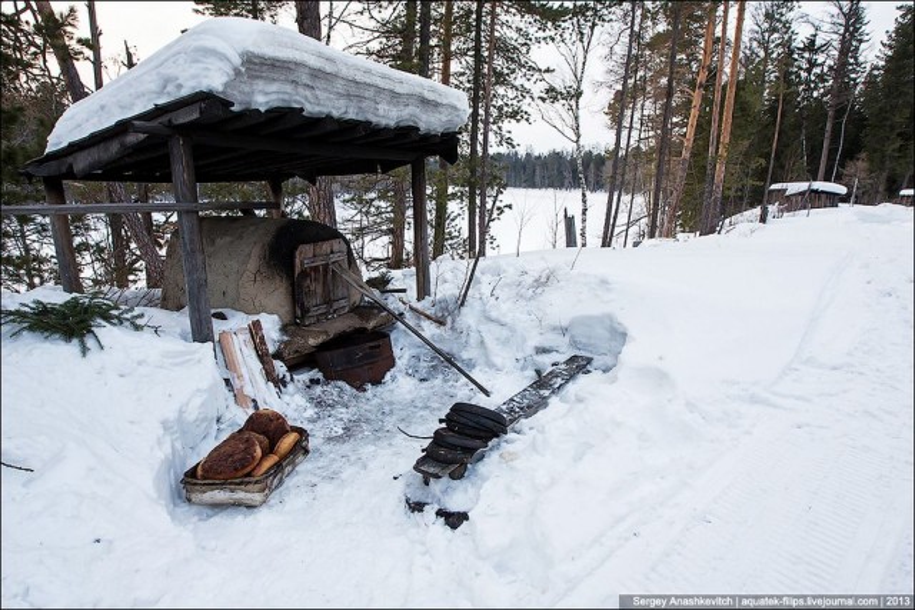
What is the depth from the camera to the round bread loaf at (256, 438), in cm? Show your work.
Edges: (234, 432), (269, 452)
Actual size parallel to the image plane ≈ 32.0 cm
Apparent size = √((269 − 234)² + (452 − 432)²) = 40 px
Focal length ≈ 440 px
Distance = focal length × actual size / apparent size = 440 × 32.0 / 40 = 352.0 cm
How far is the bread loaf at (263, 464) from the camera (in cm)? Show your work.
Edges: (250, 476), (277, 455)
Actual size parallel to the image plane ≈ 25.1 cm
Apparent size = √((277 − 250)² + (476 − 455)²) = 34 px
Distance = focal length × actual size / apparent size = 440 × 25.1 / 34 = 324.8 cm
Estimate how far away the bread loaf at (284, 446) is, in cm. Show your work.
Edges: (296, 431), (276, 456)
Actual size parallel to the image plane ≈ 26.0 cm
Apparent size = √((296 − 276)² + (456 − 431)²) = 32 px
Distance = focal length × actual size / apparent size = 440 × 26.0 / 32 = 357.5 cm
